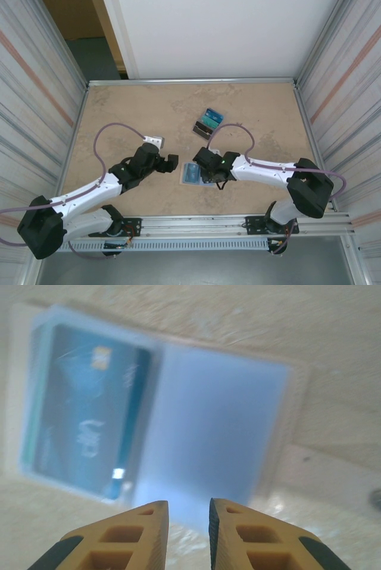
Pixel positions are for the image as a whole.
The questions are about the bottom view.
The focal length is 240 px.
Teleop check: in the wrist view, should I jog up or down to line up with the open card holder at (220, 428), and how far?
Up: 1.5 centimetres
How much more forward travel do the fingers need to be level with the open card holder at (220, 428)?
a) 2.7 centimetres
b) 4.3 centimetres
b) 4.3 centimetres
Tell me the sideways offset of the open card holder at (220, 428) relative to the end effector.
Right: 1.6 centimetres
